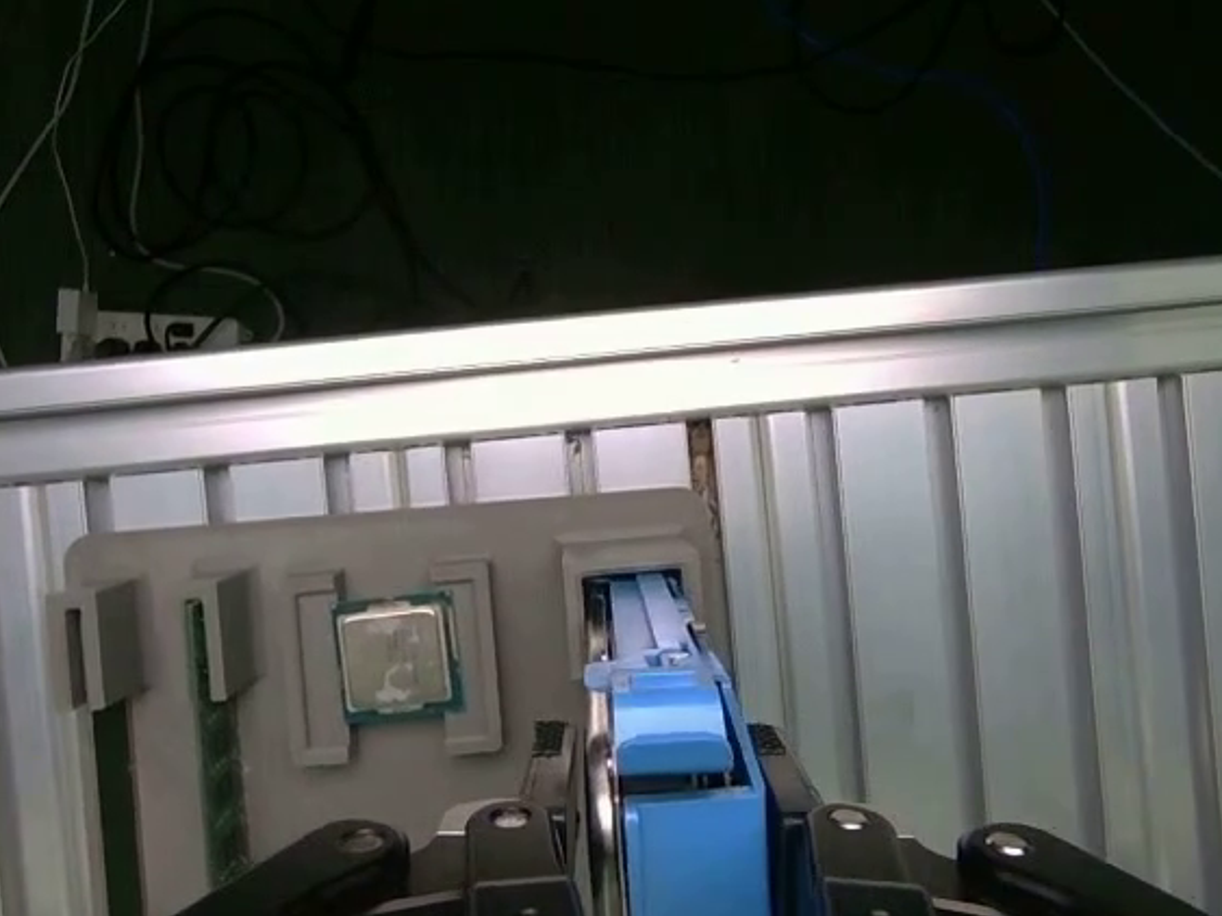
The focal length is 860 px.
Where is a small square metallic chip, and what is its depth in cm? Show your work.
Location: (396, 650)
Edges: (391, 600), (402, 714)
Apparent size = sqrt((402 - 391)^2 + (714 - 600)^2) = 115 px
Actual size ≈ 3.5 cm
Depth = focal length * actual size / apparent size = 860 * 3.5 / 115 = 26.2 cm
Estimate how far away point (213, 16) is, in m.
1.114
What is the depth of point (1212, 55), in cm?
112.7
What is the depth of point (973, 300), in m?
0.284
